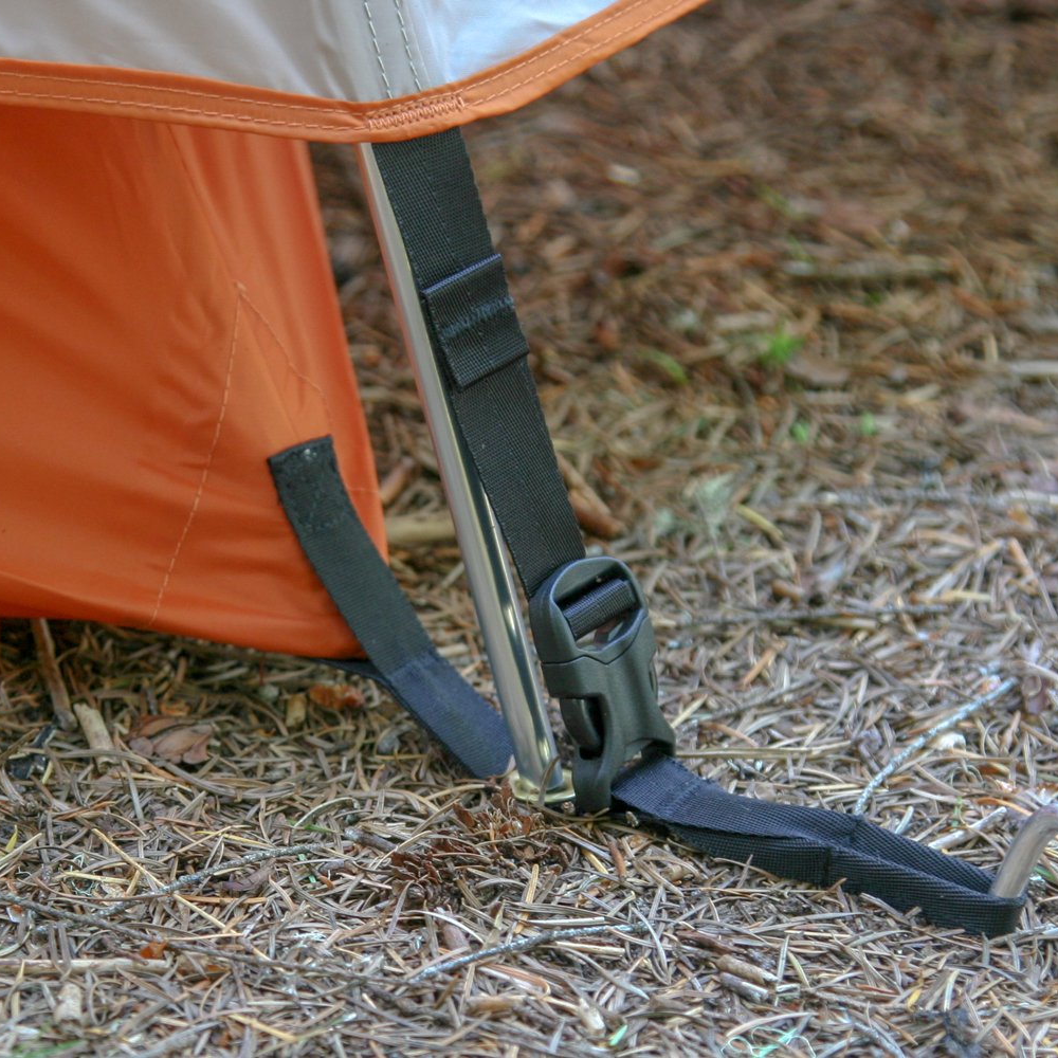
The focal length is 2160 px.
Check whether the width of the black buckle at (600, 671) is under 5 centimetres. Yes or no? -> yes
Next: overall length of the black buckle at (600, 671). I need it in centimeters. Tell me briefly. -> 6 centimetres end to end.
